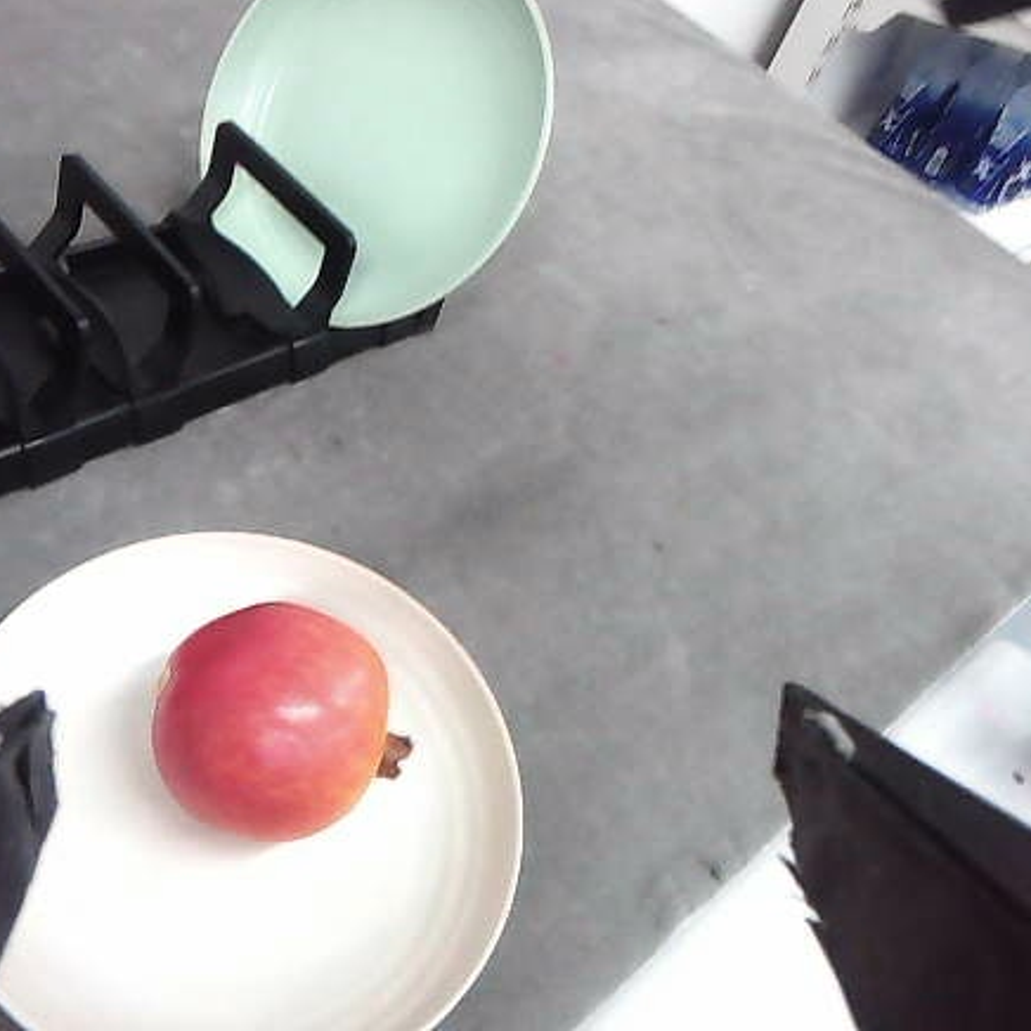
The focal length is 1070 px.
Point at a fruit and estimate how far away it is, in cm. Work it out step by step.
Pixel: (270, 729)
Edge pixels: (156, 762), (386, 683)
Size in the image = √((386 - 156)² + (762 - 683)²) = 243 px
Actual size ≈ 8.1 cm
Depth = focal length · actual size / size in the image = 1070 · 8.1 / 243 = 35.7 cm
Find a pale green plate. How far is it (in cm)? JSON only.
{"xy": [384, 67], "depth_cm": 56.6}
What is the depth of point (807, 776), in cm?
11.3
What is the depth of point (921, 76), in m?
1.732
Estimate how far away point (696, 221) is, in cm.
76.5
